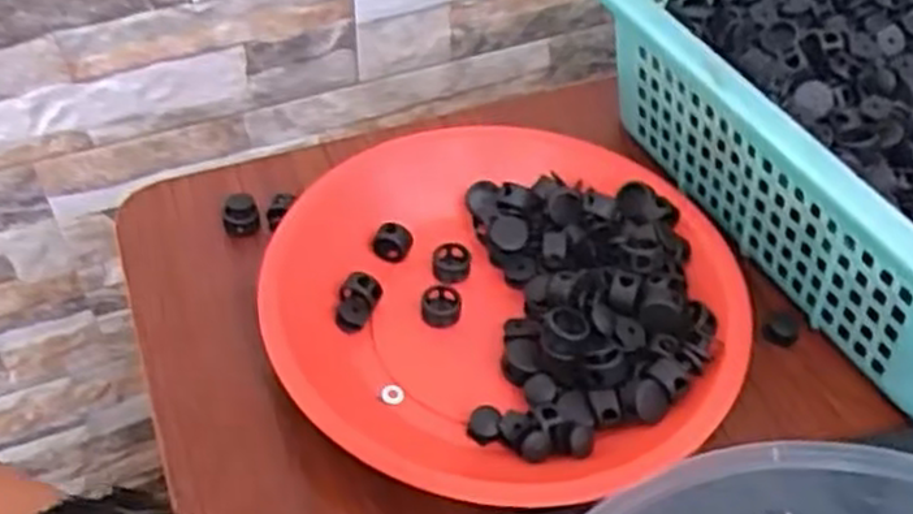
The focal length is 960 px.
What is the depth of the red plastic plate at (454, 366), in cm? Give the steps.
Edge pixels: (255, 307), (752, 307)
Real size ≈ 21.0 cm
Size in the image = 752 − 255 = 497 px
Depth = focal length × real size / size in the image = 960 × 21.0 / 497 = 40.6 cm
